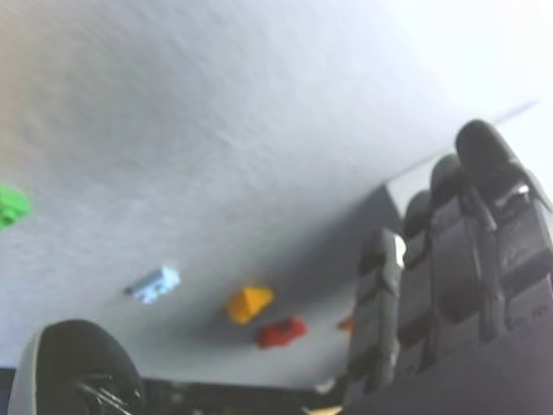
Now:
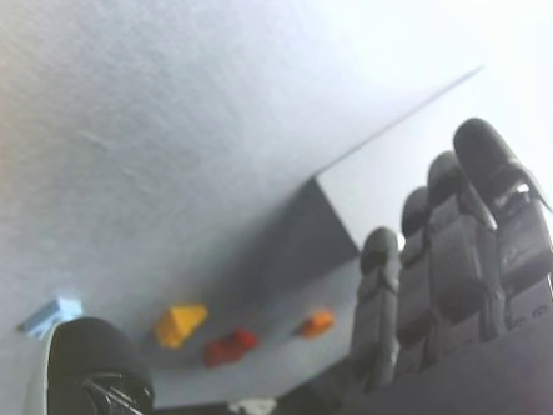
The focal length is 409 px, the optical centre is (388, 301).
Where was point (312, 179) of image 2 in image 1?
[383, 185]
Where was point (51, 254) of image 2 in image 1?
[168, 229]
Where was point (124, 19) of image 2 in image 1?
[268, 48]
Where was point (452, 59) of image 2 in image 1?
[517, 89]
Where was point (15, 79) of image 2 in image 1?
[181, 88]
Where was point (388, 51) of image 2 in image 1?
[463, 81]
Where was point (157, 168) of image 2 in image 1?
[264, 165]
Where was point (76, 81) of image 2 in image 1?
[223, 93]
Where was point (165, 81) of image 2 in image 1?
[286, 97]
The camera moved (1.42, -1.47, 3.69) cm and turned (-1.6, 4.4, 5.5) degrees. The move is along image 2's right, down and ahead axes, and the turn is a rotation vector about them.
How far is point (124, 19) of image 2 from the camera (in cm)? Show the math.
Match in image 1: (268, 48)
Lens distortion: small
Without the rotation = (268, 48) rotated by (1.6, -4.4, -5.5) degrees = (205, 39)
Shift in x = 205 - 124 = 81 px
Pixels from centre = 205 - 388 = -183 px
Depth = (focal length · move right - pixels from centre · move ahead) / shift = (409 · 1.42 - (-183) · 3.69) / 81 = (580.78 - (-675.27)) / 81 = 1256.05 / 81 = 15.5 cm
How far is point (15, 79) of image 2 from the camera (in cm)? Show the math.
Match in image 1: (181, 88)
Lens distortion: too large to triangulate
Estimated depth ≈ 14.4 cm
